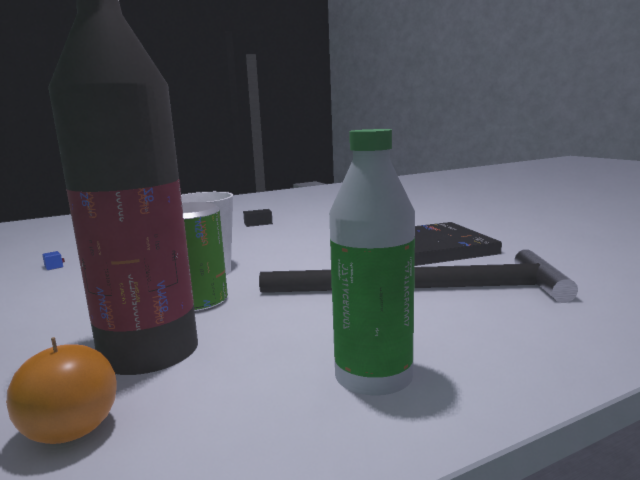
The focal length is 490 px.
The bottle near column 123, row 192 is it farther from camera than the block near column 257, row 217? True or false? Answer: false
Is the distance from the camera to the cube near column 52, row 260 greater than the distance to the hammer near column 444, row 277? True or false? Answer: true
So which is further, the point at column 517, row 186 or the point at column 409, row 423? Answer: the point at column 517, row 186
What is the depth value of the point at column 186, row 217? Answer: ~49.6 cm
